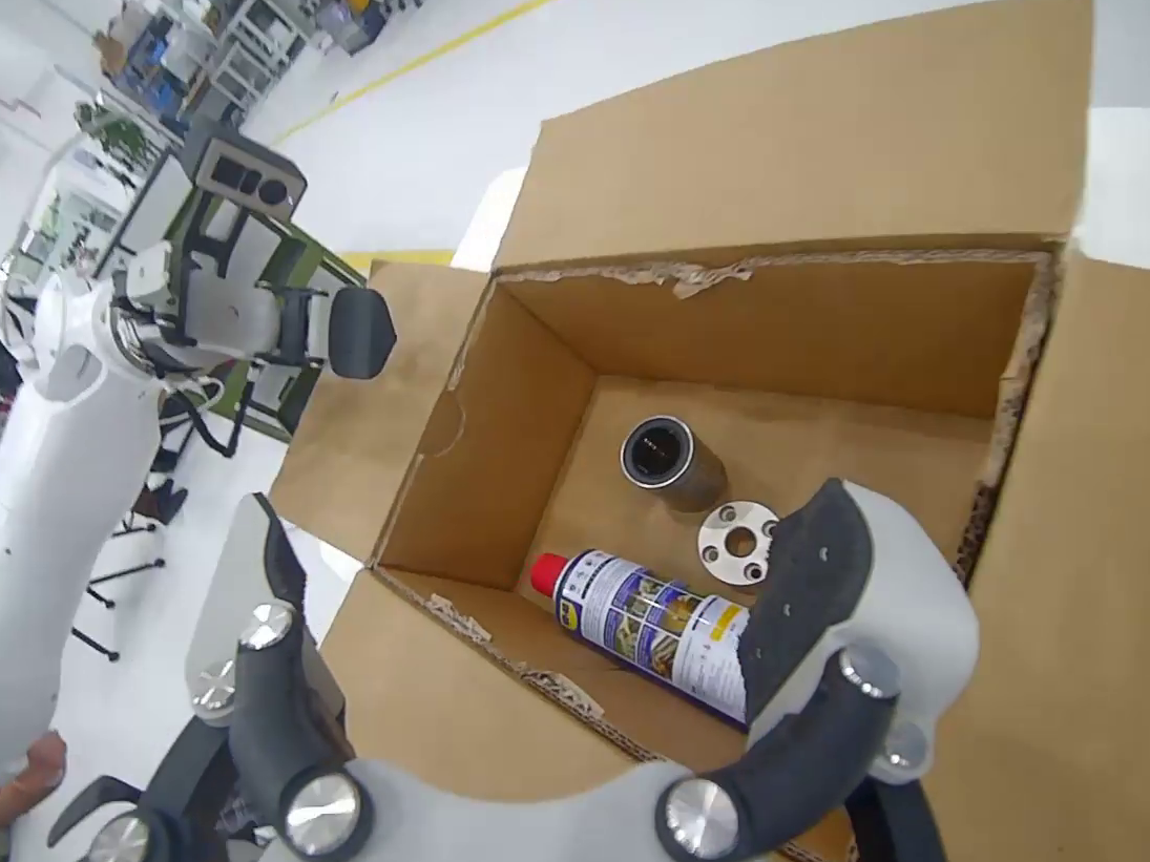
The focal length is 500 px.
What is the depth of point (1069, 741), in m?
0.127
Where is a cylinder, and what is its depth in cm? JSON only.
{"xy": [664, 462], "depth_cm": 35.1}
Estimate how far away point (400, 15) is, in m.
3.181
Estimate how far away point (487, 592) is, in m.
0.401
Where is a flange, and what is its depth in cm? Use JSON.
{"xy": [736, 543], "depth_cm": 33.4}
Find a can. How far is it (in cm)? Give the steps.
Pixel: (660, 623)
Edge pixels: (629, 664), (673, 584)
Size in pixels = sqrt((673 - 629)**2 + (664 - 584)**2) = 91 px
True size ~ 5.7 cm
Depth = focal length * true size / size in pixels = 500 * 5.7 / 91 = 31.3 cm
